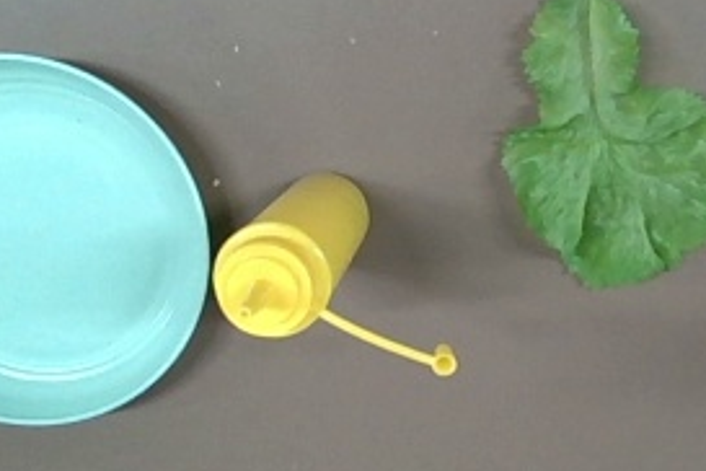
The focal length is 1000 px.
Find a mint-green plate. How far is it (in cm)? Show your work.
Position in the image: (19, 247)
Edge pixels: (18, 55), (18, 423)
Size in the image = 423 - 55 = 368 px
True size: about 19.7 cm
Depth = focal length * true size / size in the image = 1000 * 19.7 / 368 = 53.5 cm
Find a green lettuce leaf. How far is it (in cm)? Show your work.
Position in the image: (627, 177)
Edge pixels: (531, 36), (684, 254)
Size in the image = sqrt((684 - 531)^2 + (254 - 36)^2) = 266 px
True size: about 14.2 cm
Depth = focal length * true size / size in the image = 1000 * 14.2 / 266 = 53.4 cm
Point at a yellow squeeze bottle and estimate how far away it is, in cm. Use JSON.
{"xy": [278, 273], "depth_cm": 38.8}
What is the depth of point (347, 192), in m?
0.514
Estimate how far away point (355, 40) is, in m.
0.521
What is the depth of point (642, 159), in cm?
52.3
